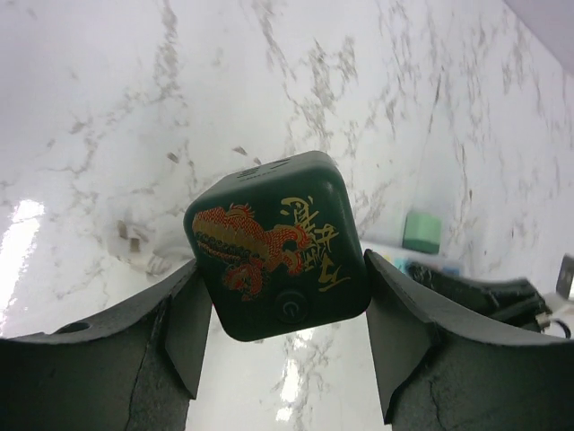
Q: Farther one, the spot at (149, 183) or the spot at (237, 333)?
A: The spot at (149, 183).
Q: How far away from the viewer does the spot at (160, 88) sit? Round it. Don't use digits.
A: Twenty-nine centimetres.
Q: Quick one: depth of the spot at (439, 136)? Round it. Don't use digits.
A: Forty-seven centimetres.
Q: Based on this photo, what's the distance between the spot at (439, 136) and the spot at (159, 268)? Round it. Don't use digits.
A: Thirty-nine centimetres.
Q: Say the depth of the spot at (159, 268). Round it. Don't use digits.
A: Thirty centimetres.
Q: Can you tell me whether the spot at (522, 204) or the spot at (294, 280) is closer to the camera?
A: The spot at (294, 280).
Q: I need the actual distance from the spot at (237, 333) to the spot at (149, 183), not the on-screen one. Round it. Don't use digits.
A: Twenty centimetres.
